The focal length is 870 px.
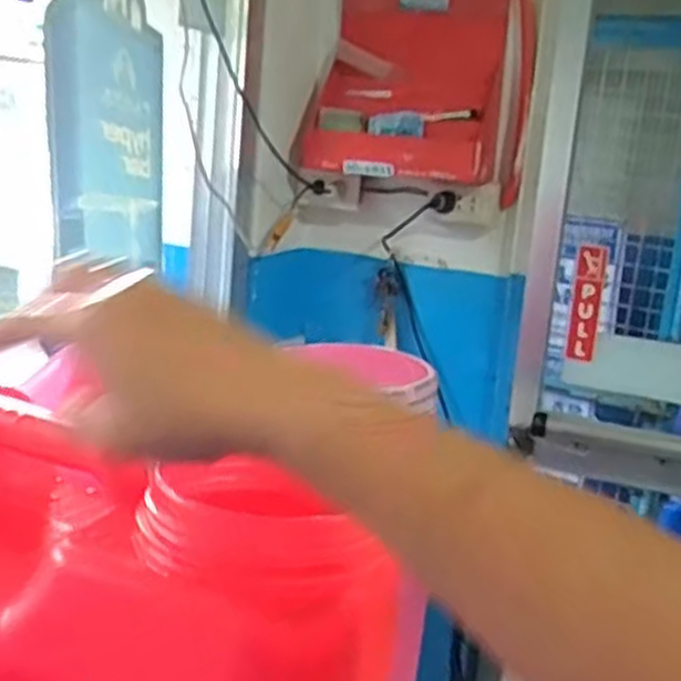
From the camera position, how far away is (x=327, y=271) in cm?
162.9

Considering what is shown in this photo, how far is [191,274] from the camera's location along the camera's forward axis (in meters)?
1.496

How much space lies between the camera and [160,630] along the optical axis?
1.229 feet

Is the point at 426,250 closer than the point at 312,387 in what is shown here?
No

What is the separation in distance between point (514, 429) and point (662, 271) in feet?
2.748

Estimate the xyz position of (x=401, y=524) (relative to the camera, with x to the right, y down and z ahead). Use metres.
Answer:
(0.022, 0.065, 0.306)

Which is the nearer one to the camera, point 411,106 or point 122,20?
point 122,20

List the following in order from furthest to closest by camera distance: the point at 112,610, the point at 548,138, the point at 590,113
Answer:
the point at 590,113 → the point at 548,138 → the point at 112,610

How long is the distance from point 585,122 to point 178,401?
2.062m

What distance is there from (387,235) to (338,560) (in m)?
1.199

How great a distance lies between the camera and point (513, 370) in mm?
1492

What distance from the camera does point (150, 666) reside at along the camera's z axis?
374 millimetres

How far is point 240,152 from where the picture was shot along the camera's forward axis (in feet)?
4.562

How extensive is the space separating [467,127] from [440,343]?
0.381 meters

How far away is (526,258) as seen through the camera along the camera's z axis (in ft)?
4.808

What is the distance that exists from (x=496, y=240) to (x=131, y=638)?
1.212 m

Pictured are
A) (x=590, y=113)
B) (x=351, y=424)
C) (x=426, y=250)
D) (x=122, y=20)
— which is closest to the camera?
(x=351, y=424)

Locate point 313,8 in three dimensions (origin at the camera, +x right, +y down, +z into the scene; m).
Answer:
(-0.045, -0.568, 1.502)

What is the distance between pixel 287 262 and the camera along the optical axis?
1.656m

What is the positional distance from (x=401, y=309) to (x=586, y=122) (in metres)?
0.938

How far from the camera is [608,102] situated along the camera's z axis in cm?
213.1

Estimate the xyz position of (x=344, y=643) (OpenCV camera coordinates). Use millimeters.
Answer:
(2, 139, 396)

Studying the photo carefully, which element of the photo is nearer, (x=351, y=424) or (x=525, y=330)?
(x=351, y=424)
